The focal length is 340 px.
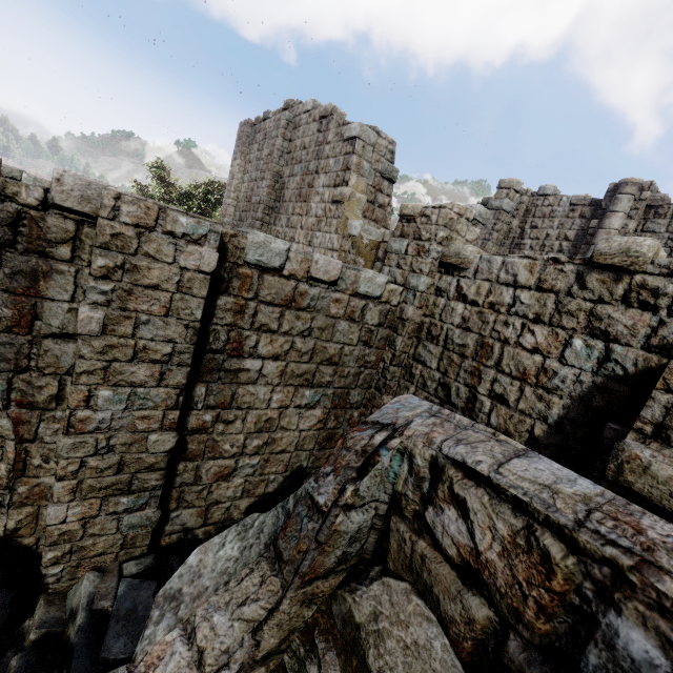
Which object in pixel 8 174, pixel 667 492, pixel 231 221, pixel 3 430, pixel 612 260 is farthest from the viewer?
pixel 231 221

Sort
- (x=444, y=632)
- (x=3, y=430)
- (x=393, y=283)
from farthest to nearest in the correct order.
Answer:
(x=393, y=283) → (x=3, y=430) → (x=444, y=632)

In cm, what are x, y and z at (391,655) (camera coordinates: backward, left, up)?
(-104, -17, -98)

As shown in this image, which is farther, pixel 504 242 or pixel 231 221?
pixel 231 221

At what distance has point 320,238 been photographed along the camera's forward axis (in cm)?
1074

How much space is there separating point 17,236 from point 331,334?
14.7ft

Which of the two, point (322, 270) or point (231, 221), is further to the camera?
point (231, 221)

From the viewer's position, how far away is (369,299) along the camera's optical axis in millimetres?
6637

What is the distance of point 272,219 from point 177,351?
10.5 m

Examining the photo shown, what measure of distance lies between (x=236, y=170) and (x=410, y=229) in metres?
13.8

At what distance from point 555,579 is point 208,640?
117 centimetres

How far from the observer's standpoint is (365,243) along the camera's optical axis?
8930mm

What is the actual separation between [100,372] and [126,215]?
6.31 feet

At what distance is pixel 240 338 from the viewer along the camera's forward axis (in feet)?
17.6

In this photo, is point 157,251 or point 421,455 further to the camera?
point 157,251

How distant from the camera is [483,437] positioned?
1180mm

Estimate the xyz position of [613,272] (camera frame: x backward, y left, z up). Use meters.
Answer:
(-4.59, -3.78, 0.87)

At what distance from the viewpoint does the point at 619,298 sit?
4.50 meters

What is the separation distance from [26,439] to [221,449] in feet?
8.44

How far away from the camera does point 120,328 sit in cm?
411

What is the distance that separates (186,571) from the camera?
1.50 metres

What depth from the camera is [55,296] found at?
155 inches

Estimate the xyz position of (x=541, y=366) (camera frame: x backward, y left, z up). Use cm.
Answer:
(-516, -314, -46)
